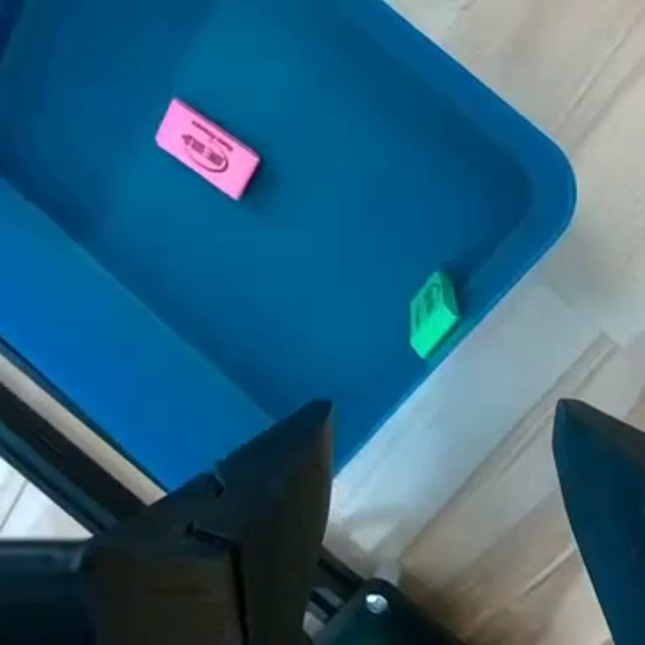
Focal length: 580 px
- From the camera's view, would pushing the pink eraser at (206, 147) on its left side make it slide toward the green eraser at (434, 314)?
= yes
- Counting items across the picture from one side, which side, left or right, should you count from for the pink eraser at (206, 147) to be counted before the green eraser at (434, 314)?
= left
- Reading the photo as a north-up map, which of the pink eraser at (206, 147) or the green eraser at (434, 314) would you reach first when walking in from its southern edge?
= the green eraser
